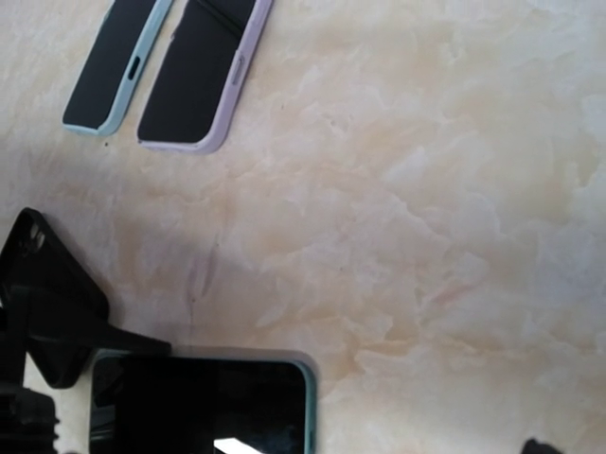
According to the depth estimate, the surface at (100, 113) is 341 millimetres from the camera.
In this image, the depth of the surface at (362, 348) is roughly 206 millimetres.
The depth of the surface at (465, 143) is 207 millimetres.
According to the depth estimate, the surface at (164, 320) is 269 millimetres from the camera.
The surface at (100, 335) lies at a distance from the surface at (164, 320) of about 51 millimetres.
